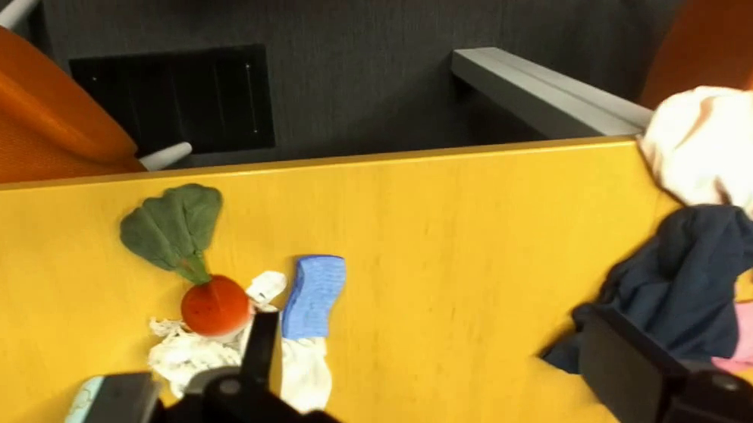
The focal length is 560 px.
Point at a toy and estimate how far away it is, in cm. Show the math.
Pixel: (214, 305)
Endpoints: (164, 193), (203, 335)
Apparent size = sqrt((203 - 164)^2 + (335 - 193)^2) = 147 px
Real size: about 16.4 cm
Depth = focal length * real size / apparent size = 560 * 16.4 / 147 = 62.5 cm
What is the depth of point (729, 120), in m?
0.62
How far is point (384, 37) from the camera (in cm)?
125.5
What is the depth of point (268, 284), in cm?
69.4
